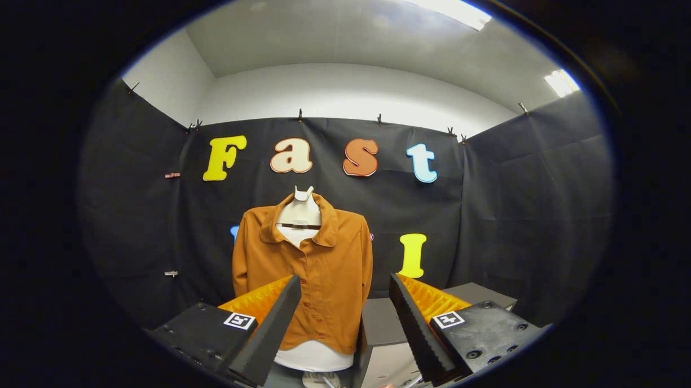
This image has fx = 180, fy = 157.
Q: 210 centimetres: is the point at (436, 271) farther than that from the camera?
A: No
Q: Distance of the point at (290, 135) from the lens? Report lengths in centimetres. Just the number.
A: 101.8
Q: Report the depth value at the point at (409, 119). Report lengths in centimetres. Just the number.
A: 116.4
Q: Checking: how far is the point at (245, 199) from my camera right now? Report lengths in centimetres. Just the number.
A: 88.5
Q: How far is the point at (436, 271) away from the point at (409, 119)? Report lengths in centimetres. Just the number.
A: 118.6
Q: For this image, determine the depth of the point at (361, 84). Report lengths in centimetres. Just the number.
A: 121.8
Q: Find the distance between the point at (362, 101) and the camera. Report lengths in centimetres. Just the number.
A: 116.9
